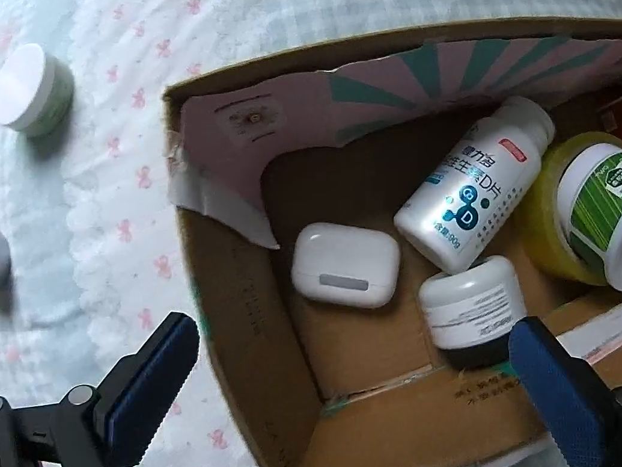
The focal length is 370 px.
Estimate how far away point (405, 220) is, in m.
0.188
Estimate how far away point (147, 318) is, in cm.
21.1
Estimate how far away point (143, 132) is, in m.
0.221
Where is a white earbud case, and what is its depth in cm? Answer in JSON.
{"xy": [345, 264], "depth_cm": 19.7}
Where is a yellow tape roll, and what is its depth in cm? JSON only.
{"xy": [551, 230], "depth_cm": 18.9}
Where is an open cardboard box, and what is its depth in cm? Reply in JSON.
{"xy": [259, 380], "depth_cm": 14.0}
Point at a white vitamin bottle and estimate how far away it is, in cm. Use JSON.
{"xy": [473, 185], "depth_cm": 17.8}
